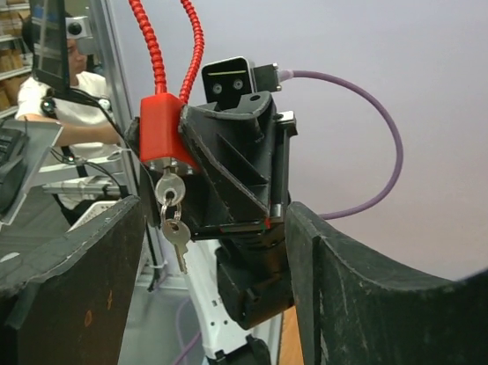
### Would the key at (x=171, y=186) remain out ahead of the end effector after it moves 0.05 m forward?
no

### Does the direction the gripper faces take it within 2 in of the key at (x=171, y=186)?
yes

